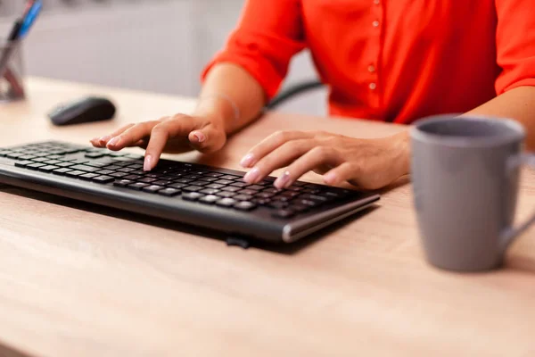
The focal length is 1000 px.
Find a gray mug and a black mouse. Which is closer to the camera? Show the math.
Gray mug: pixel (467, 189), depth: about 71.1 cm
Black mouse: pixel (83, 112), depth: about 123.1 cm
Depths: 71.1 < 123.1
Closer to the camera: gray mug
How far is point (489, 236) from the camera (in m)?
0.722
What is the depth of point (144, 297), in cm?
72.5
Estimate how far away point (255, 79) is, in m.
1.264
